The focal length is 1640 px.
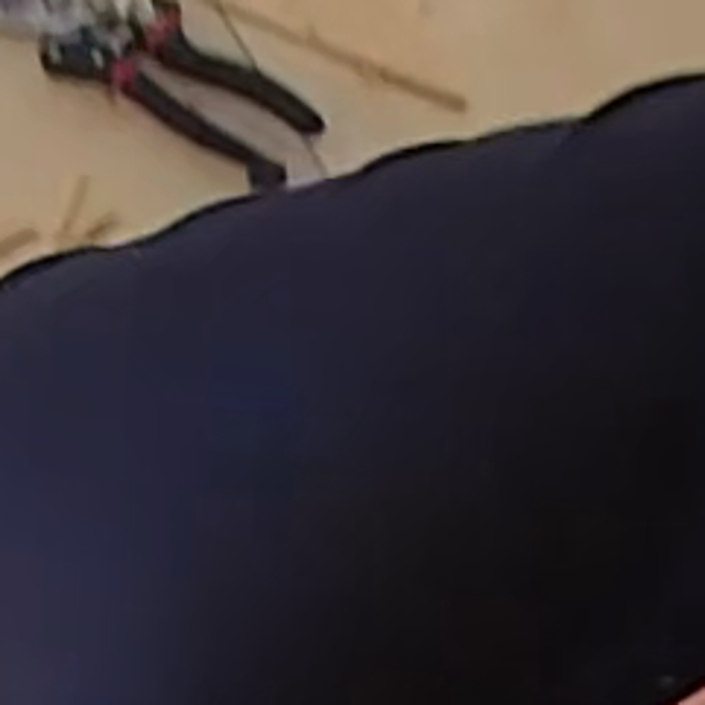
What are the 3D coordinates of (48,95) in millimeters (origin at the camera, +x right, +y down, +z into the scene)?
(-149, -126, 788)

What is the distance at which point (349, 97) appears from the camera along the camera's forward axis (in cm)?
81.4

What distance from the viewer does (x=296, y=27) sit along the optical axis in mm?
821

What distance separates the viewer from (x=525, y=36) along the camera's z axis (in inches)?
32.85

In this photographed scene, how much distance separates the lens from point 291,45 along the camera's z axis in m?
0.818

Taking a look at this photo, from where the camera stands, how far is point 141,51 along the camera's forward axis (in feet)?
2.622

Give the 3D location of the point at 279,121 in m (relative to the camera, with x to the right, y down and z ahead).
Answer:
(-0.035, -0.111, 0.781)

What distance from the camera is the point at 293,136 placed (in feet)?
2.556

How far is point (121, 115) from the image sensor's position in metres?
0.786

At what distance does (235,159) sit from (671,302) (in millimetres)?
466

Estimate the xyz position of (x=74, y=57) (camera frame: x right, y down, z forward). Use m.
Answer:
(-0.136, -0.145, 0.790)

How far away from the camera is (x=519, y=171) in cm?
35.7

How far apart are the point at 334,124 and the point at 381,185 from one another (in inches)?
17.85

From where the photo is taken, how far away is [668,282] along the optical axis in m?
0.342
